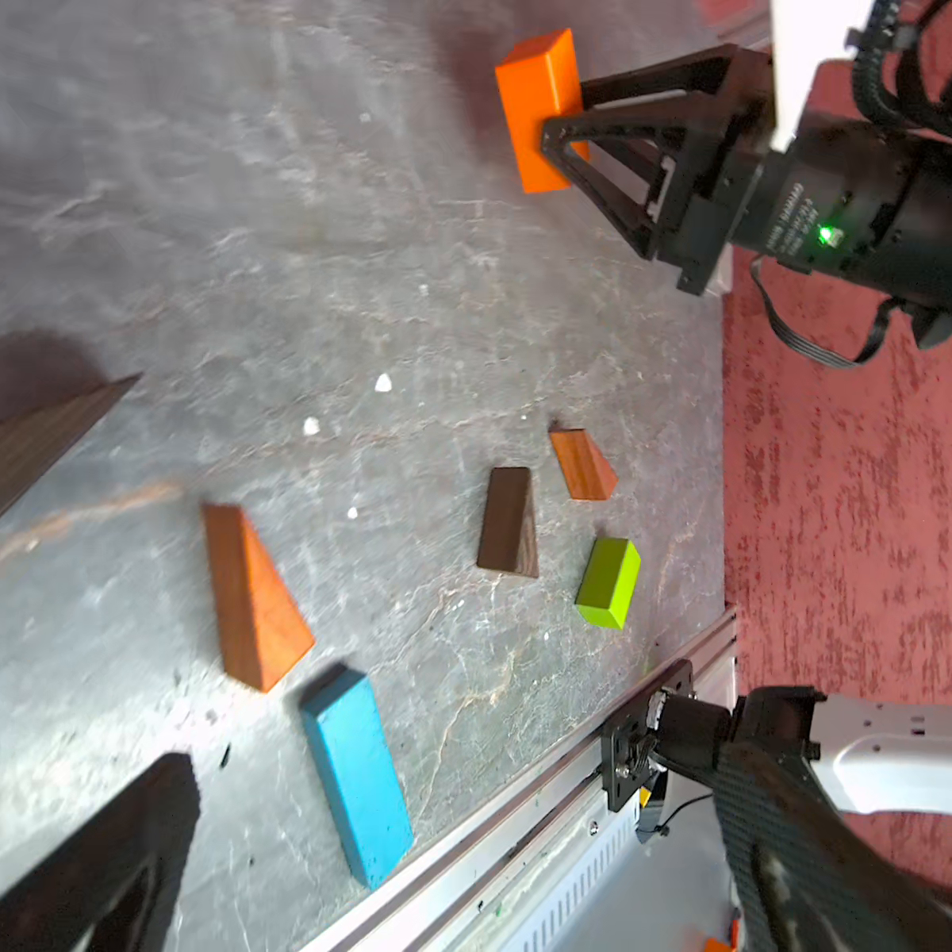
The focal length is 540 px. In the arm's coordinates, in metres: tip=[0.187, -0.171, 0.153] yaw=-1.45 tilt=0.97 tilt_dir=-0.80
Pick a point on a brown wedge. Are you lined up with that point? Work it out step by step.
Brown wedge: at (254, 601)
Where the gripper would land if it went straight down: (148, 639)
Error right in the image: about 0.024 m
Error up in the image: about 0.013 m
Image right, in the arm's axes = (cos(yaw), sin(yaw)) = (cos(-1.45), sin(-1.45)) = (0.121, -0.993)
Image up, in the arm's axes = (-sin(yaw), cos(yaw)) = (0.993, 0.121)
Move = error right * image right + error up * image up = 0.024 * (0.121, -0.993) + 0.013 * (0.993, 0.121) = (0.016, -0.022) m
New position = tip + move = (0.187, -0.171) + (0.016, -0.022) = (0.203, -0.193) m
Length of the move = sqrt(0.016^2 + (-0.022)^2) = 0.027 m
Lined up (within 0.02 m)? 0.027 >= 0.02, so no
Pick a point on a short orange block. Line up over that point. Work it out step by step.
Short orange block: at (534, 108)
Where the gripper would land if it went straight down: (148, 639)
Error right in the image: about 0.146 m
Error up in the image: about 0.228 m
Image right, in the arm's axes = (cos(yaw), sin(yaw)) = (cos(-1.45), sin(-1.45)) = (0.121, -0.993)
Image up, in the arm's axes = (-sin(yaw), cos(yaw)) = (0.993, 0.121)
Move = error right * image right + error up * image up = 0.146 * (0.121, -0.993) + 0.228 * (0.993, 0.121) = (0.244, -0.117) m
New position = tip + move = (0.187, -0.171) + (0.244, -0.117) = (0.431, -0.288) m
Length of the move = sqrt(0.244^2 + (-0.117)^2) = 0.271 m
Already lined up (within 0.02 m)? 0.271 >= 0.02, so no
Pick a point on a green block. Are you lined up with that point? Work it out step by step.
Green block: at (608, 584)
Where the gripper would land if it went straight down: (148, 639)
Error right in the image: about 0.319 m
Error up in the image: about -0.014 m, ignoring height (the point only appears above the landing spot because of the viewpoint)
Image right, in the arm's axes = (cos(yaw), sin(yaw)) = (cos(-1.45), sin(-1.45)) = (0.121, -0.993)
Image up, in the arm's axes = (-sin(yaw), cos(yaw)) = (0.993, 0.121)
Move = error right * image right + error up * image up = 0.319 * (0.121, -0.993) + (-0.014) * (0.993, 0.121) = (0.025, -0.318) m
New position = tip + move = (0.187, -0.171) + (0.025, -0.318) = (0.212, -0.489) m
Length of the move = sqrt(0.025^2 + (-0.318)^2) = 0.319 m
Lined up (within 0.02 m)? 0.319 >= 0.02, so no
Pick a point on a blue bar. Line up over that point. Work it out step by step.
Blue bar: at (358, 774)
Where the gripper would land if it went straight down: (148, 639)
Error right in the image: about 0.083 m
Error up in the image: about -0.069 m
Image right, in the arm's axes = (cos(yaw), sin(yaw)) = (cos(-1.45), sin(-1.45)) = (0.121, -0.993)
Image up, in the arm's axes = (-sin(yaw), cos(yaw)) = (0.993, 0.121)
Move = error right * image right + error up * image up = 0.083 * (0.121, -0.993) + (-0.069) * (0.993, 0.121) = (-0.058, -0.091) m
New position = tip + move = (0.187, -0.171) + (-0.058, -0.091) = (0.129, -0.262) m
Length of the move = sqrt((-0.058)^2 + (-0.091)^2) = 0.108 m
Already lined up (within 0.02 m)? 0.108 >= 0.02, so no
